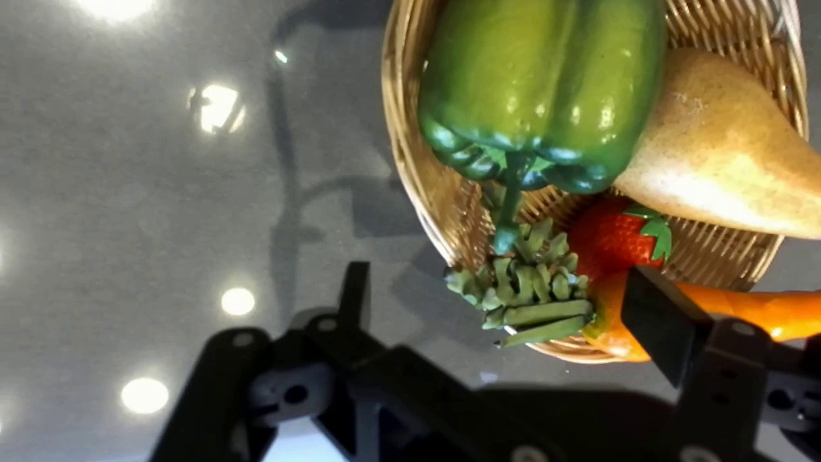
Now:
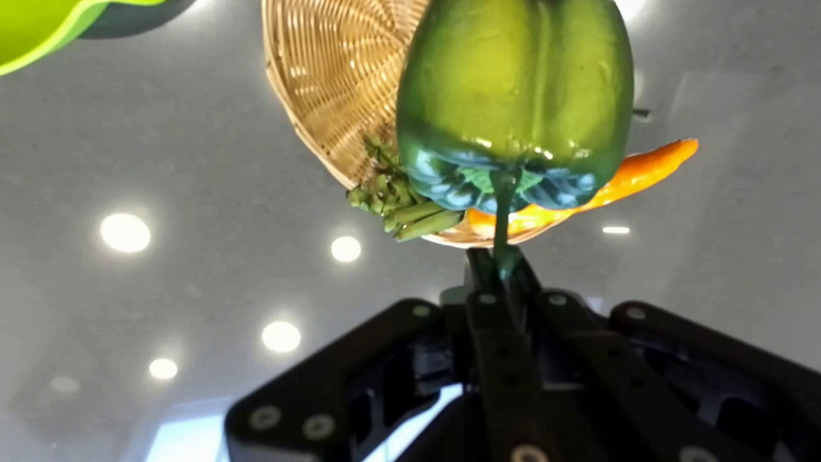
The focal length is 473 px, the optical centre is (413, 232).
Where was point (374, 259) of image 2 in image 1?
hidden
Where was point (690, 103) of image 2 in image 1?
hidden
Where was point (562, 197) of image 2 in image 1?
moved
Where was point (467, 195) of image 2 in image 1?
moved
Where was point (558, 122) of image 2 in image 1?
moved
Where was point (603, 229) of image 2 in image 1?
hidden
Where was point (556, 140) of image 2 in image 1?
moved
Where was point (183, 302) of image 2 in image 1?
[99, 401]
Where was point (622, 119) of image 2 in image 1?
moved
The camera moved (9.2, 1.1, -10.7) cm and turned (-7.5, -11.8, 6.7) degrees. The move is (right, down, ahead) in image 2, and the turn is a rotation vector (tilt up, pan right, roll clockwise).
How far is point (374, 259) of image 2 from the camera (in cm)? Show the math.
Match in image 1: hidden, so can't triangulate
Depth ≈ 39.9 cm
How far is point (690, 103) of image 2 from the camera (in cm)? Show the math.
Match in image 1: hidden, so can't triangulate
Depth ≈ 34.9 cm
